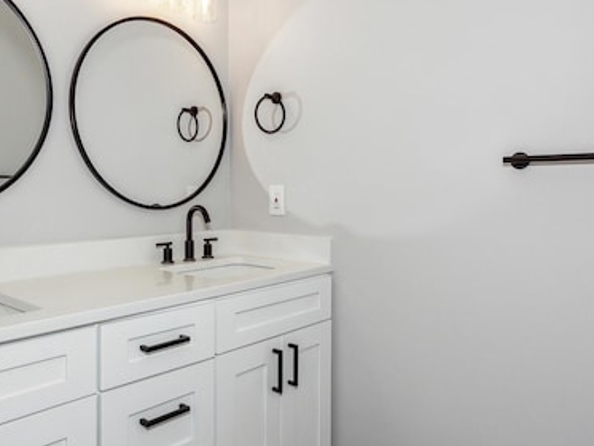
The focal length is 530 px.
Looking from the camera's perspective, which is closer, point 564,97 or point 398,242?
point 564,97

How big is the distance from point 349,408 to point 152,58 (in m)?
1.56

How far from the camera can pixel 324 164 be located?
2.06 m

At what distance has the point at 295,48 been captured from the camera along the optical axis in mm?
2124

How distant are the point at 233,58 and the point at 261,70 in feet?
0.67

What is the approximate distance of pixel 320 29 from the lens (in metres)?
2.05

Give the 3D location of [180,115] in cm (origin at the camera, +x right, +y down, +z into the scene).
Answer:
(-50, -46, 217)

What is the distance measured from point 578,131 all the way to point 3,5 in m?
1.76

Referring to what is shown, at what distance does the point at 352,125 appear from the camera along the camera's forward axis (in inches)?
78.1

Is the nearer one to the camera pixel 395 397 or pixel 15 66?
pixel 15 66

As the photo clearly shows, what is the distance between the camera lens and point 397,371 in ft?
6.35

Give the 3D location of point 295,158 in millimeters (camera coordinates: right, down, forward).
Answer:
(-11, -266, 2142)

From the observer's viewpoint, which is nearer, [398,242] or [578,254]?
[578,254]

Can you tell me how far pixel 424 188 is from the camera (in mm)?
1830

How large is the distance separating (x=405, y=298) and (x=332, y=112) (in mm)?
742

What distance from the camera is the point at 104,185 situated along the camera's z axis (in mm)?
1871

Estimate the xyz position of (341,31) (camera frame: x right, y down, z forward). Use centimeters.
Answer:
(17, -74, 199)

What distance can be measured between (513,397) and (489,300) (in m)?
0.29

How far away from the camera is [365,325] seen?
2.00 metres

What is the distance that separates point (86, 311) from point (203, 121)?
1227 millimetres

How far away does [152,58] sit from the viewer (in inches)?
80.1
